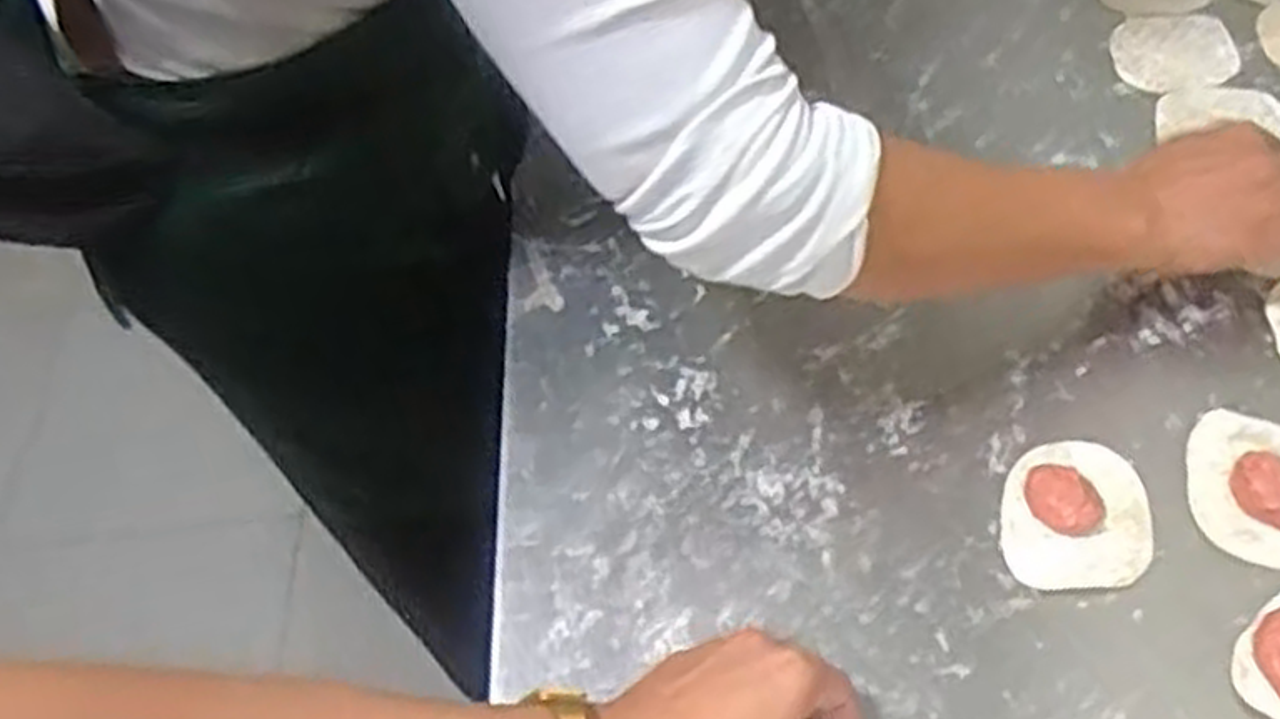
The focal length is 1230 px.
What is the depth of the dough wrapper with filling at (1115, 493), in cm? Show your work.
Edge pixels: (999, 516), (1152, 516)
Actual size ≈ 7.6 cm
Size in the image = 1152 - 999 = 153 px
Depth = focal length × actual size / size in the image = 1230 × 7.6 / 153 = 61.1 cm
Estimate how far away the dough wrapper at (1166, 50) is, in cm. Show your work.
Edge pixels: (1111, 59), (1238, 50)
Actual size ≈ 8.7 cm
Size in the image = √((1238 - 1111)² + (59 - 50)²) = 127 px
Depth = focal length × actual size / size in the image = 1230 × 8.7 / 127 = 84.3 cm
